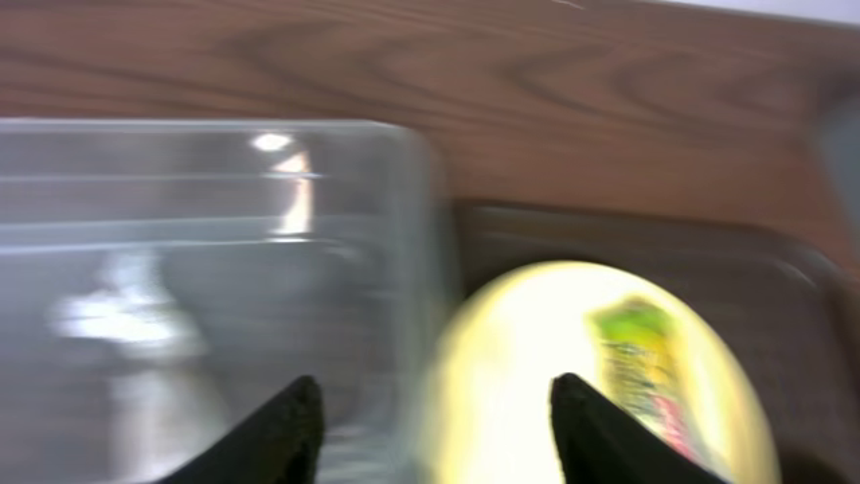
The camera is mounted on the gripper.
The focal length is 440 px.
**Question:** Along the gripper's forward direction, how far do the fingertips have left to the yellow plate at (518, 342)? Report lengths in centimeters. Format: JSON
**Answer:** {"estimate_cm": 13.1}

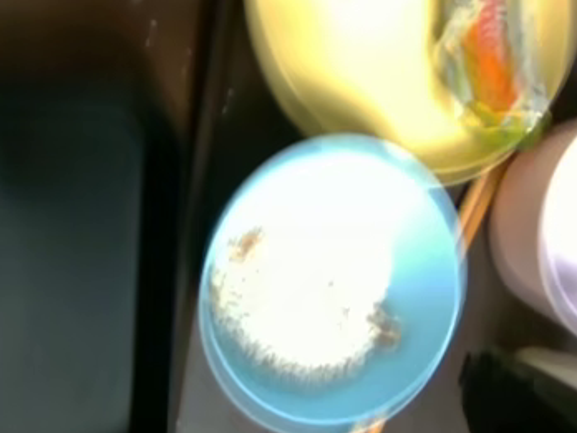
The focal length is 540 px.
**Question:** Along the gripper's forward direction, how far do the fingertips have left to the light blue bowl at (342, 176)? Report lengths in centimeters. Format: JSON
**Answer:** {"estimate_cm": 14.7}

